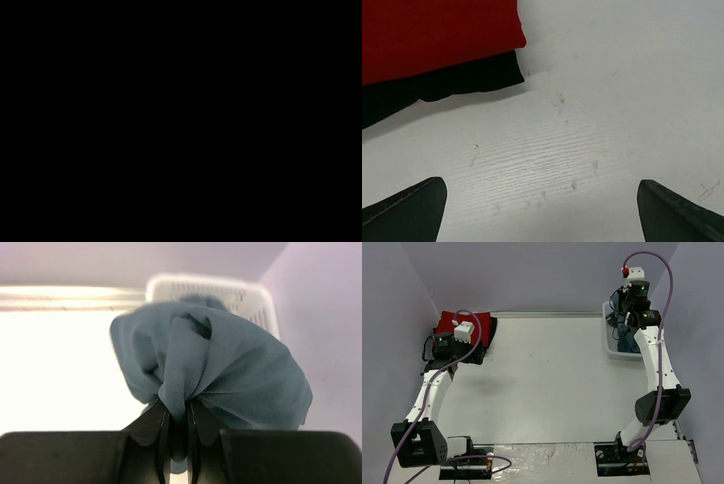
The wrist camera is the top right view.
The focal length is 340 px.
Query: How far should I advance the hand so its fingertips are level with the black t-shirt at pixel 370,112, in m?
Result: 0.126 m
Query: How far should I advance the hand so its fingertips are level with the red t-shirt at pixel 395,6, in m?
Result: 0.167 m
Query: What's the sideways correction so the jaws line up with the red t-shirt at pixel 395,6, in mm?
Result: Left: 119 mm
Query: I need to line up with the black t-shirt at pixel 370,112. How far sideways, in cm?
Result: Left: 15.6 cm
